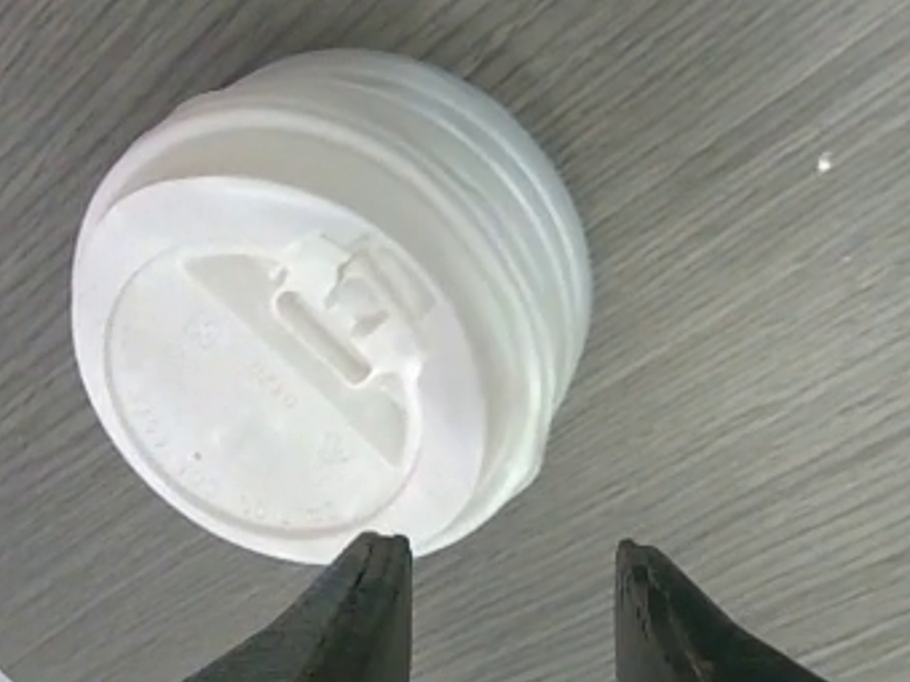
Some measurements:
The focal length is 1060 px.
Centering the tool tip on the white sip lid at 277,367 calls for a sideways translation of 4.0 cm to the left.
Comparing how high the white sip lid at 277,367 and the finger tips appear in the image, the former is higher.
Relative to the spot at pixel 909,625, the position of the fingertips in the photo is higher.
